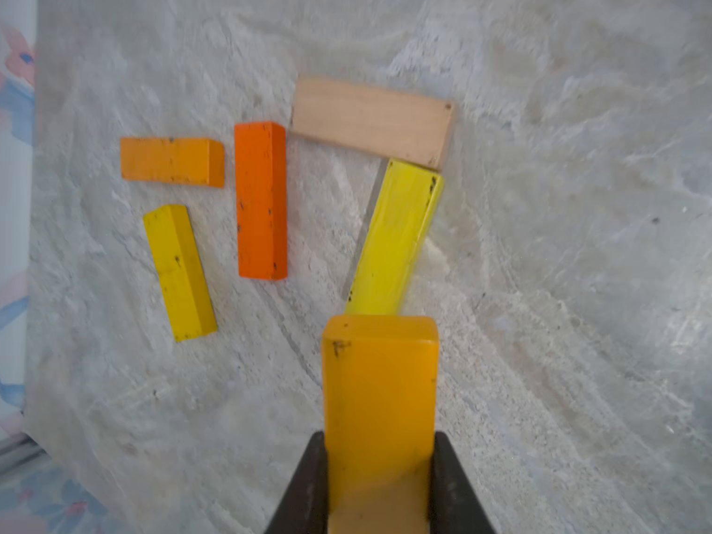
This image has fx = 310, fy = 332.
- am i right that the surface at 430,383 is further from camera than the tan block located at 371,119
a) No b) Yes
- a)
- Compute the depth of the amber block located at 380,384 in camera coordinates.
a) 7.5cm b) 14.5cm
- a)
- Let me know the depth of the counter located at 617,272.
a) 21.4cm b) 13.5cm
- b)
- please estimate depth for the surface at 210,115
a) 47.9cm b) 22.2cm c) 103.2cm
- b)
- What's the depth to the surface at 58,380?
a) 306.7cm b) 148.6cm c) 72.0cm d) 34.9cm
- d)
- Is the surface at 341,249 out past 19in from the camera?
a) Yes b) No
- b)
